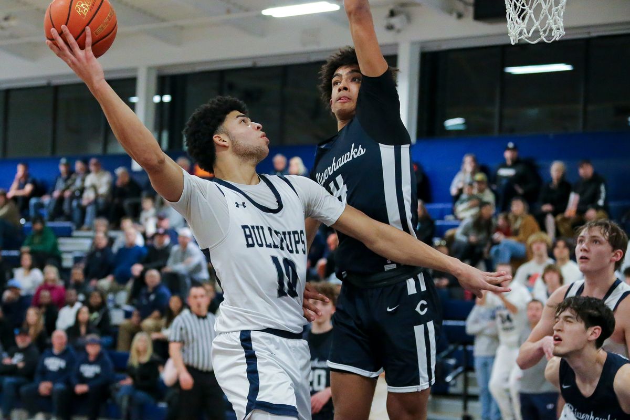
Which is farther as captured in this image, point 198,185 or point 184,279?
point 184,279

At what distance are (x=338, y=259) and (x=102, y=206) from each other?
1409 cm

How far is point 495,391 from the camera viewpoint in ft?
29.3

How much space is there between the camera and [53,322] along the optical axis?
1319 centimetres

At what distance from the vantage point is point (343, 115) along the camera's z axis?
4.24 m

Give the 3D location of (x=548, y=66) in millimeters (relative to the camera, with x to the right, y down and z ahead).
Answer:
(4463, -2736, 15164)

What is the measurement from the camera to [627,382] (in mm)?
4117

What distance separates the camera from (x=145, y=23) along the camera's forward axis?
17391 millimetres

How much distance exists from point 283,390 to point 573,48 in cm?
1302

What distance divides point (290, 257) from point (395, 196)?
25.6 inches

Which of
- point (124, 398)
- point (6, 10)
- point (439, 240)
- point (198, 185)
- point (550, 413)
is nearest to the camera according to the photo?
point (198, 185)

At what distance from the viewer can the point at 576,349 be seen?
13.9 ft

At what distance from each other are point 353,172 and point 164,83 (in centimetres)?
1603

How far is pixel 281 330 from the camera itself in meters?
3.65

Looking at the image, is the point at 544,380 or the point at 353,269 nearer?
the point at 353,269

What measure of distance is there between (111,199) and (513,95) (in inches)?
344

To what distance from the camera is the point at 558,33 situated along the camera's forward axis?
4844 millimetres

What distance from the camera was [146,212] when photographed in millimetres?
15773

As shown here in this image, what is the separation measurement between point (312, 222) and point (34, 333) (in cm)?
995

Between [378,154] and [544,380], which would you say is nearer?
[378,154]

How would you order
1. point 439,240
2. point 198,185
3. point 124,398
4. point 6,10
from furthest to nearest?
1. point 6,10
2. point 439,240
3. point 124,398
4. point 198,185

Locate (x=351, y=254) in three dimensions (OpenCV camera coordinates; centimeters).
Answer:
(19, 23, 405)

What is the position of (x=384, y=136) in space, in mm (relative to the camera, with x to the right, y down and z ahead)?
(349, -373, 4008)
